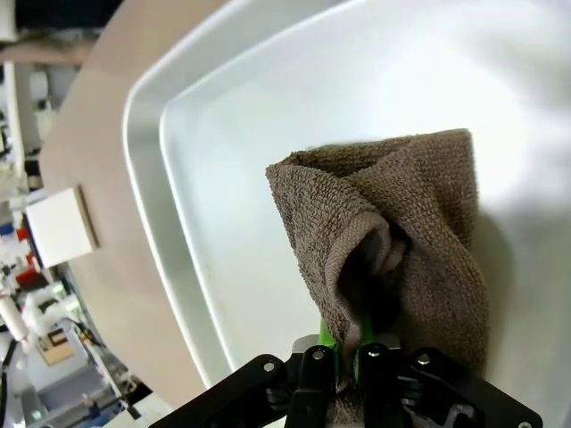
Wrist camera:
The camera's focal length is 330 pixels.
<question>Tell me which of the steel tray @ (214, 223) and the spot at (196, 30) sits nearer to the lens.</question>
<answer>the spot at (196, 30)</answer>
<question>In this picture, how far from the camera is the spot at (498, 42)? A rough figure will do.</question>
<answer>8 centimeters</answer>
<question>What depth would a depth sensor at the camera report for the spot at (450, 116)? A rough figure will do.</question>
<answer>10 centimeters</answer>
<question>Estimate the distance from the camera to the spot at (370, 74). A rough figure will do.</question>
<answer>12 centimeters</answer>
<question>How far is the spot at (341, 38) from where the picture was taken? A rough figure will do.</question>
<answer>12 centimeters</answer>
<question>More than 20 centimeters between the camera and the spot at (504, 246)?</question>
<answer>no</answer>
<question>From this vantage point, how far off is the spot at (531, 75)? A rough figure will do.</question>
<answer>8 centimeters</answer>
